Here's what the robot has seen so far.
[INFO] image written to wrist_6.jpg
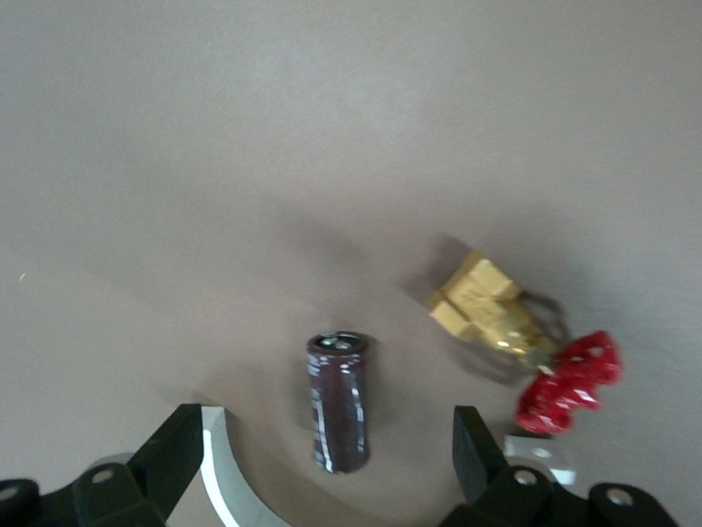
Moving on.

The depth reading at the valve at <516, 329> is 17.9 cm.
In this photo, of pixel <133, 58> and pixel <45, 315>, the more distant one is pixel <45, 315>.
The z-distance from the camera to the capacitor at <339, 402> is 19.6 cm.
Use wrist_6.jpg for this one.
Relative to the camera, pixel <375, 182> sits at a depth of 20.0 cm.
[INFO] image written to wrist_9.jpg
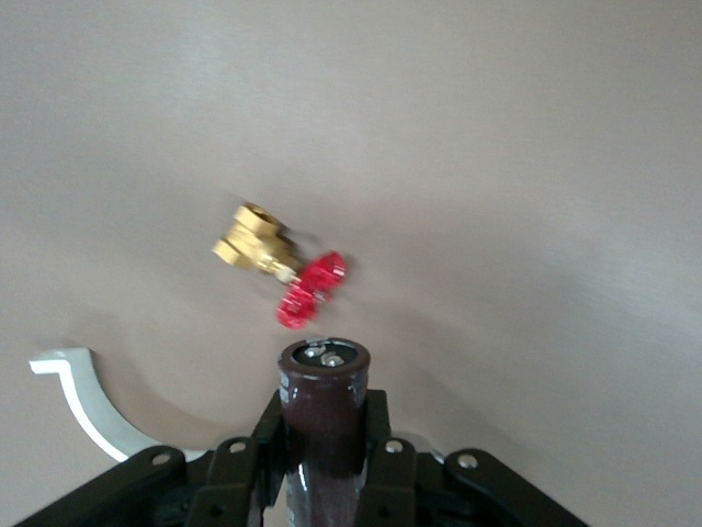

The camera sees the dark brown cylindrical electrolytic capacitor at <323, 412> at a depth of 12.6 cm.
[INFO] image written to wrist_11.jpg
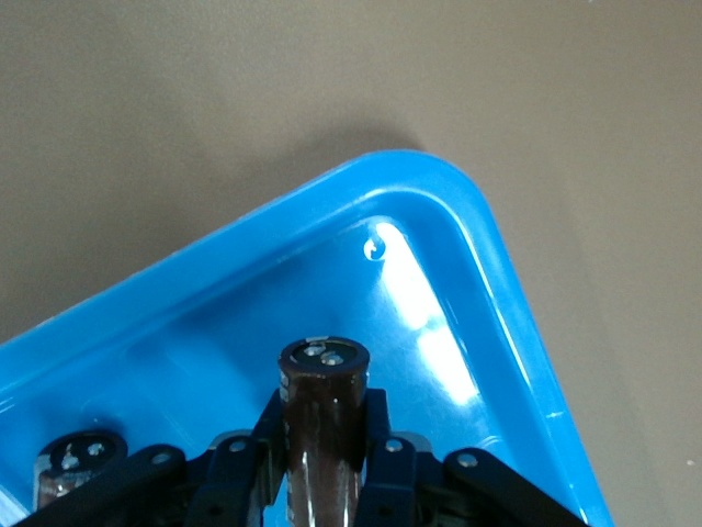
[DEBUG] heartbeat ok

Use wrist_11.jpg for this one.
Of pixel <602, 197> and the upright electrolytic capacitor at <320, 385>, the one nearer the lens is the upright electrolytic capacitor at <320, 385>.
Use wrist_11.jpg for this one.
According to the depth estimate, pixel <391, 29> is 15.1 cm from the camera.
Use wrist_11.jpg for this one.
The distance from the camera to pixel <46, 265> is 15.6 cm.
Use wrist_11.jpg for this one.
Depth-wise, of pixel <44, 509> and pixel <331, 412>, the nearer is pixel <44, 509>.
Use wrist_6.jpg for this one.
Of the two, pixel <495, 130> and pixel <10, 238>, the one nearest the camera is pixel <495, 130>.
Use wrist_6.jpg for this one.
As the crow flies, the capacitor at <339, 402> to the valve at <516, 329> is 8.5 cm.
